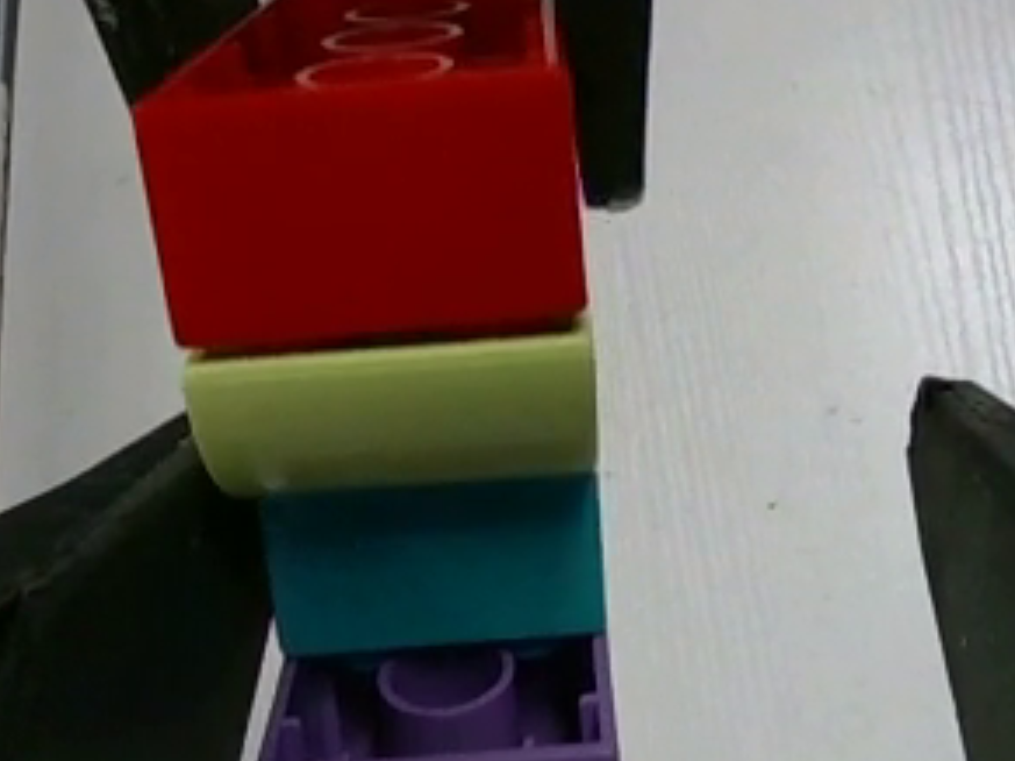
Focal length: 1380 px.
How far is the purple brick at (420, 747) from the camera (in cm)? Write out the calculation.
True size ≈ 3.1 cm
Opposite edges: (260, 760), (614, 732)
Apparent size = sqrt((614 - 260)^2 + (760 - 732)^2) = 355 px
Distance = focal length * true size / apparent size = 1380 * 3.1 / 355 = 12.1 cm
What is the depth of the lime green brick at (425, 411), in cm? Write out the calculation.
True size ≈ 3.2 cm
Opposite edges: (192, 432), (595, 396)
Apparent size = sqrt((595 - 192)^2 + (432 - 396)^2) = 405 px
Distance = focal length * true size / apparent size = 1380 * 3.2 / 405 = 10.9 cm
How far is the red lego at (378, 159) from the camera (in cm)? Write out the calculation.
True size ≈ 3.2 cm
Opposite edges: (145, 179), (573, 144)
Apparent size = sqrt((573 - 145)^2 + (179 - 144)^2) = 429 px
Distance = focal length * true size / apparent size = 1380 * 3.2 / 429 = 10.3 cm
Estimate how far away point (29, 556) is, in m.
0.09
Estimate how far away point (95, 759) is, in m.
0.10
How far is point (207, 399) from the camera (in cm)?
10.7
